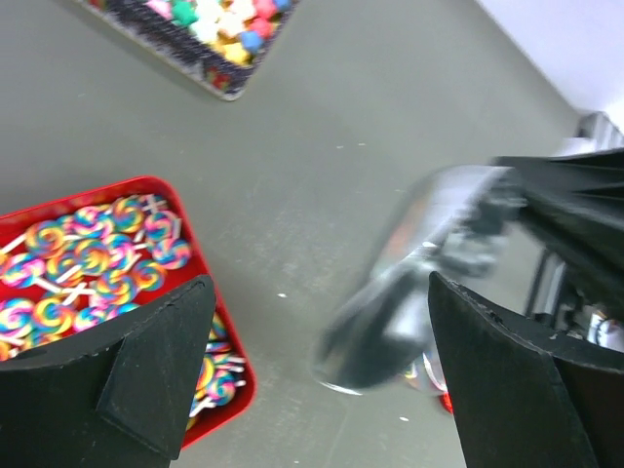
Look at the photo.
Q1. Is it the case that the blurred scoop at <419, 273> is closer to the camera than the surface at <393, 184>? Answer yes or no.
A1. Yes

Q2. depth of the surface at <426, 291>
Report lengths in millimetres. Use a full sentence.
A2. The surface at <426, 291> lies at roughly 152 millimetres from the camera.

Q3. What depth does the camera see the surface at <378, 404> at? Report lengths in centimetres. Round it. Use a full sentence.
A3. In camera coordinates, the surface at <378, 404> has a depth of 38 centimetres.

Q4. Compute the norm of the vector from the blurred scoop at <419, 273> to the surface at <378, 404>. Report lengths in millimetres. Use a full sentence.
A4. The surface at <378, 404> lies at a distance from the blurred scoop at <419, 273> of about 284 millimetres.

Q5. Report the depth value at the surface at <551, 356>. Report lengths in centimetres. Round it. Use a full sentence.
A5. The surface at <551, 356> is at a depth of 7 centimetres.

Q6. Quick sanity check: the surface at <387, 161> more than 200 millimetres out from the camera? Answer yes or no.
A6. Yes

